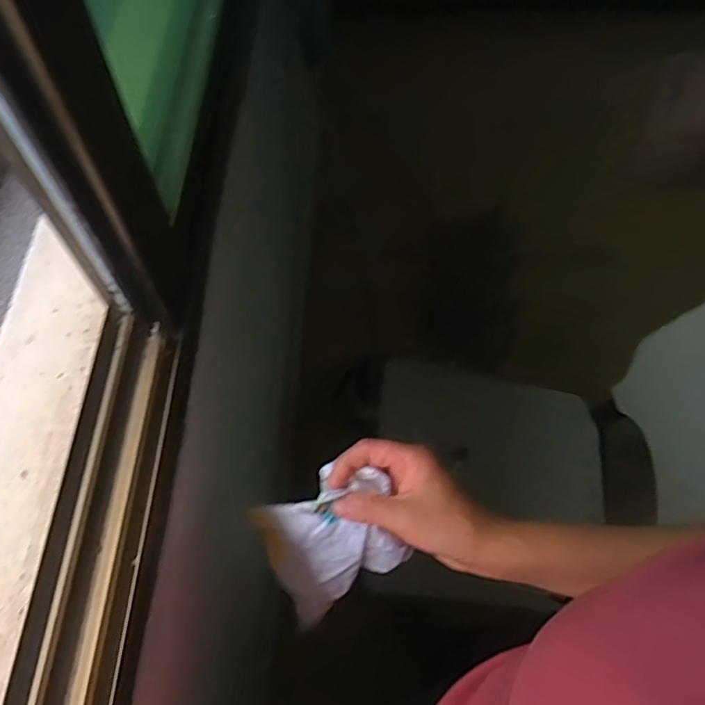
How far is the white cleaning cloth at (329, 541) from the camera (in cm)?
45.0
